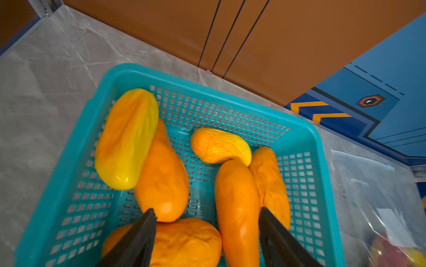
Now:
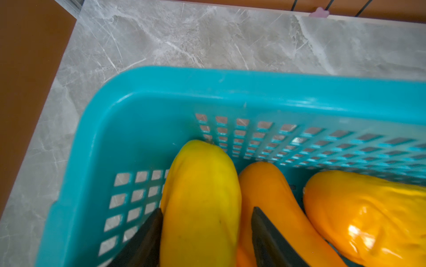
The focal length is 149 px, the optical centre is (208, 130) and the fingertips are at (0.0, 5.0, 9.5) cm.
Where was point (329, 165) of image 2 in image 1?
[200, 124]
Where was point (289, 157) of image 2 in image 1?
[185, 119]
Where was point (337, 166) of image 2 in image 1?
[203, 125]
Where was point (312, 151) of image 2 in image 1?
[191, 112]
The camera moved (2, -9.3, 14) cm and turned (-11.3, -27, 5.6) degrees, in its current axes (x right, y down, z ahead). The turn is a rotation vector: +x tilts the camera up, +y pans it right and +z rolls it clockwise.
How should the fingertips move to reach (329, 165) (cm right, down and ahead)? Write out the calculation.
Same point in image 1: (200, 124)
Lens distortion: small
Without the rotation = (200, 124) rotated by (11.3, 27, -5.6) degrees = (273, 89)
Shift in y = 89 - 165 = -76 px
Pixels from centre = 89 - 130 = -41 px
Depth = (focal length * move down - pixels from centre * move ahead) / shift = (149 * (-9.3) - (-41) * 14) / (-76) = (-1385.7 - (-574)) / (-76) = -811.7 / (-76) = 10.7 cm
Right of the camera ≈ 8.7 cm
Down from the camera ≈ 2.3 cm
From the fingertips = (right, down, depth) - fingertips = (8.7, 2.3, 10.7) - (0.0, 5.0, 9.5) = (8.7, -2.7, 1.2) cm
Would closing now pinch that exact spot? no
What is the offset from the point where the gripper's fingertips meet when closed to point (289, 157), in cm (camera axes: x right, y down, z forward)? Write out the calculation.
Same point in image 1: (185, 119)
Lens distortion: small
Without the rotation = (185, 119) rotated by (11.3, 27, -5.6) degrees = (255, 86)
Shift in y = 86 - 157 = -71 px
Pixels from centre = 86 - 130 = -44 px
Depth = (focal length * move down - pixels from centre * move ahead) / shift = (149 * (-9.3) - (-44) * 14) / (-71) = (-1385.7 - (-616)) / (-71) = -769.7 / (-71) = 10.8 cm
Right of the camera ≈ 5.8 cm
Down from the camera ≈ 1.8 cm
From the fingertips = (right, down, depth) - fingertips = (5.8, 1.8, 10.8) - (0.0, 5.0, 9.5) = (5.8, -3.2, 1.3) cm
Would closing now pinch that exact spot? no
